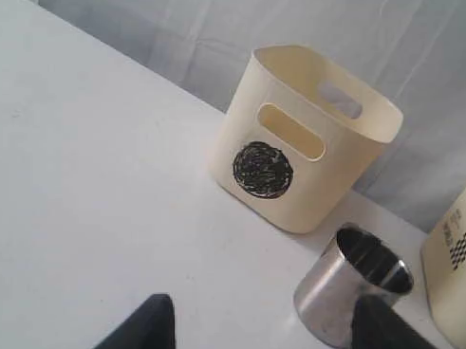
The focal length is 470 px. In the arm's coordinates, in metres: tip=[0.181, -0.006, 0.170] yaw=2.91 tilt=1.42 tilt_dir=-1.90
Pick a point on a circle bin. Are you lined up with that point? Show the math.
Circle bin: at (307, 126)
Going straight down, the gripper lands: below the picture
Error right in the picture ≈ 0.083 m
Error up in the picture ≈ 0.343 m
Picture right, in the arm's axes = (cos(yaw), sin(yaw)) = (cos(2.91), sin(2.91)) = (-0.973, 0.230)
Picture up, in the arm's axes = (-sin(yaw), cos(yaw)) = (-0.230, -0.973)
Move = error right × picture right + error up × picture up = 0.083 × (-0.973, 0.230) + 0.343 × (-0.230, -0.973) = (-0.160, -0.315) m
New position = tip + move = (0.181, -0.006) + (-0.160, -0.315) = (0.021, -0.321) m
Length of the move = √((-0.160)² + (-0.315)²) = 0.353 m
Lined up (within 0.02 m)? 0.353 ≥ 0.02, so no
